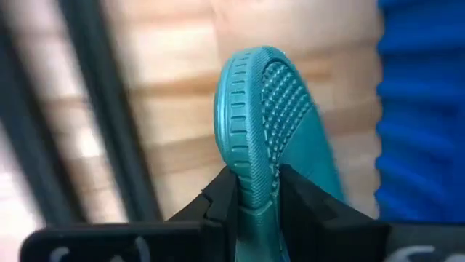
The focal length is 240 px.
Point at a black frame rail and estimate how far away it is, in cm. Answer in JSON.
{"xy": [81, 11], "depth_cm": 13.9}
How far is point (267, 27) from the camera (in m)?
0.158
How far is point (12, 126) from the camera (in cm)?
14.6
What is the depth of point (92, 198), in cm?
17.2
